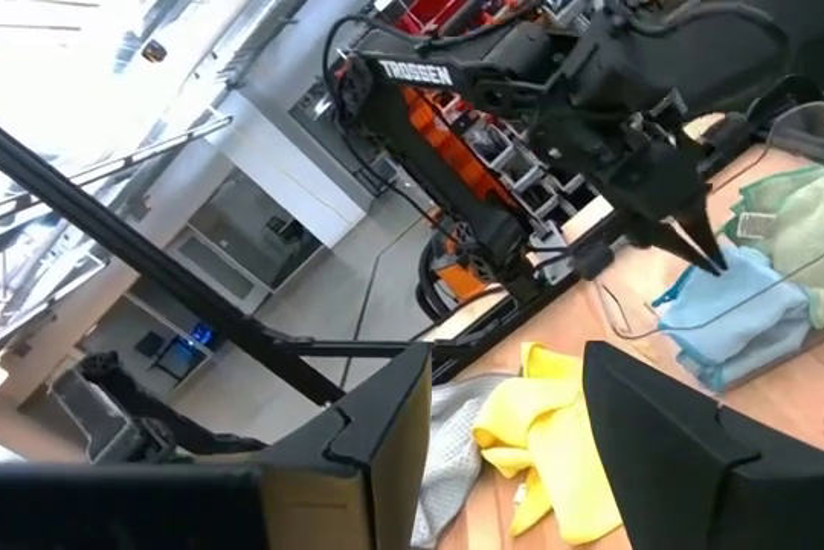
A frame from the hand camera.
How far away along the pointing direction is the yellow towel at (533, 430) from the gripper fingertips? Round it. 32 cm ahead.
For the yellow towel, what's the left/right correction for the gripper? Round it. Around 7 cm to the right.
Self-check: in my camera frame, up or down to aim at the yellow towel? Move down in the image.
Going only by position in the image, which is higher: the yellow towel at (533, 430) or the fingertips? In the image, the fingertips appear higher than the yellow towel at (533, 430).
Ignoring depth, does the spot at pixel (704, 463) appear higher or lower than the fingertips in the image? The spot at pixel (704, 463) is lower in the image.
